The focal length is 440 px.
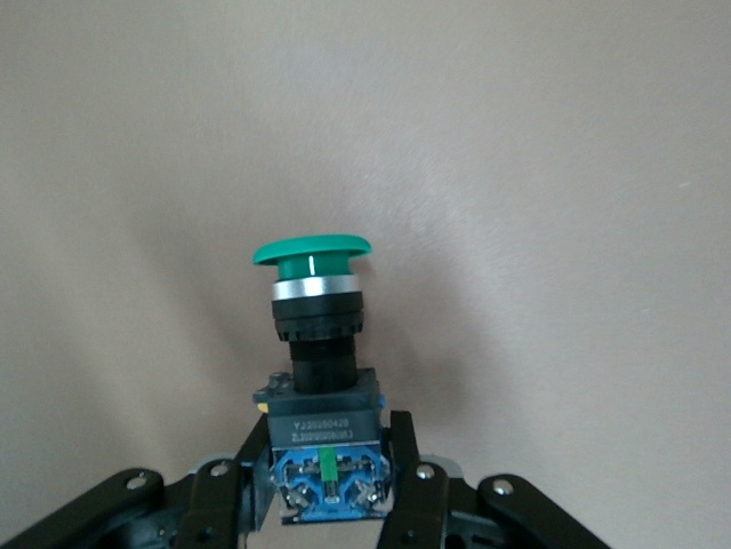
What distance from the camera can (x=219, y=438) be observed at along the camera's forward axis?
0.19m

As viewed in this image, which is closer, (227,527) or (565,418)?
(227,527)

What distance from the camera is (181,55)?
0.18 meters

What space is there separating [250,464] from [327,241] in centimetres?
6.6

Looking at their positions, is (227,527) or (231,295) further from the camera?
(231,295)

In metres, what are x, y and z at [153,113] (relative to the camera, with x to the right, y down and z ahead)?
(-0.091, -0.069, 0.186)

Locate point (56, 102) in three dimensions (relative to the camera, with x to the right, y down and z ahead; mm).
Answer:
(-134, -74, 187)

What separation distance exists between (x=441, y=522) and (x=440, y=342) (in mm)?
95

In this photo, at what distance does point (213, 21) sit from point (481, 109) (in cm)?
11.7

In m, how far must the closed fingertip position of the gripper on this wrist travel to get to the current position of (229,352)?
0.06

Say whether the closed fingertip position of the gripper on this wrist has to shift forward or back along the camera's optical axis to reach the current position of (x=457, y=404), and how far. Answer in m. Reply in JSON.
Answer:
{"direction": "forward", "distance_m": 0.020}

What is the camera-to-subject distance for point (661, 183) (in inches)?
6.95

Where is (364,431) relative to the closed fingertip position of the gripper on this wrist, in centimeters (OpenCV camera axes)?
(1.0, -1.5, -3.7)

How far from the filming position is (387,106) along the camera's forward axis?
0.593ft

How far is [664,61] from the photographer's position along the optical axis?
175 mm

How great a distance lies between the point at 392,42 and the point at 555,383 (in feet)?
0.51

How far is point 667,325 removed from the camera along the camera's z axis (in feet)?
0.58

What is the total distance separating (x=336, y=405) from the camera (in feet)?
0.42

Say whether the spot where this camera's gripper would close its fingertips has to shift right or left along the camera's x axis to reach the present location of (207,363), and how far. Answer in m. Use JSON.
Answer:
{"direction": "left", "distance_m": 0.058}

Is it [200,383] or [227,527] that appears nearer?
[227,527]

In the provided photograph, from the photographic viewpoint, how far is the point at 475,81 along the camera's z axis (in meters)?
0.18

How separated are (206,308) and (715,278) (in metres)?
0.21

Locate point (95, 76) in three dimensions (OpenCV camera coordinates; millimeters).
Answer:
(-116, -85, 186)

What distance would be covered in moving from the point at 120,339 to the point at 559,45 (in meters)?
0.22

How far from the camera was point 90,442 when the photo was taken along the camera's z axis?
0.19 meters
